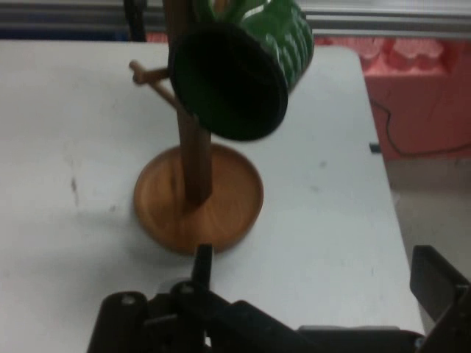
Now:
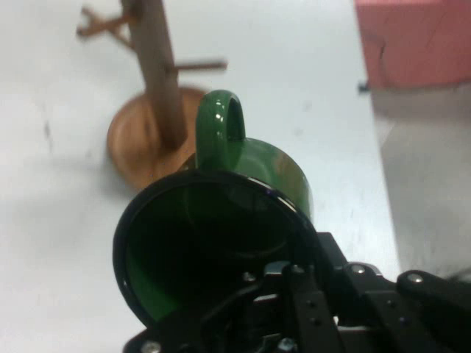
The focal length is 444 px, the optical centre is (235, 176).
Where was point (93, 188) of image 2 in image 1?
[117, 241]
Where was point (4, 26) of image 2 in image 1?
[38, 89]
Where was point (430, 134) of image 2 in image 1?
[436, 204]
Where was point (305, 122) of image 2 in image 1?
[324, 180]
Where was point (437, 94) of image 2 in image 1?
[441, 165]
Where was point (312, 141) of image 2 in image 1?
[331, 198]
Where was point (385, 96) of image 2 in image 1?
[391, 166]
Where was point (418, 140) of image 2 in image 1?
[425, 209]
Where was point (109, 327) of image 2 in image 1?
out of view
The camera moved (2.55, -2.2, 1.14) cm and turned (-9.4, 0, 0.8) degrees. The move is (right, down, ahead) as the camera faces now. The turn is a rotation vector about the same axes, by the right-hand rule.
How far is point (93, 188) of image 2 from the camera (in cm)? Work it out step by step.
Same point in image 1: (117, 241)
Lens distortion: small
With the camera's turn undone = (117, 241) rotated by (9.4, 0, -0.8) degrees = (119, 169)
Disparity in x = 119 - 93 = 26 px
Pixels from centre = 119 - 235 = -116 px
Depth = (focal length * move right - pixels from centre * move ahead) / disparity = (444 * 2.55 - (-116) * 1.14) / 26 = (1132.2 - (-132.24)) / 26 = 1264.44 / 26 = 48.6 cm
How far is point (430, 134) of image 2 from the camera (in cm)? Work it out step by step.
Same point in image 1: (436, 204)
Lens distortion: small
With the camera's turn undone = (436, 204) rotated by (9.4, 0, -0.8) degrees = (437, 128)
Disparity in x = 437 - 430 = 7 px, too small to triangulate
Depth by eye: about 124.0 cm
